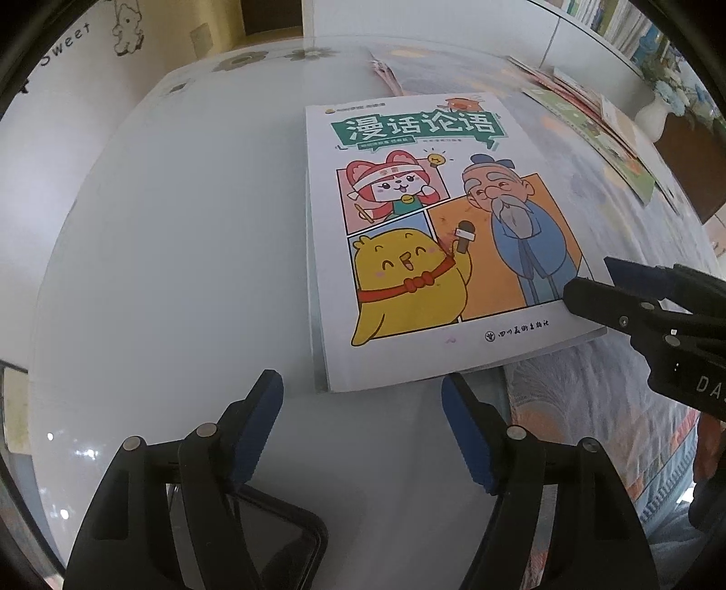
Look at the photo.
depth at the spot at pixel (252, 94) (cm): 20.0
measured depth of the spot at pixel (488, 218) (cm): 12.4
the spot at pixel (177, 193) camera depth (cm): 14.7
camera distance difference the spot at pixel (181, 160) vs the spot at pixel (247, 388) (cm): 5.3
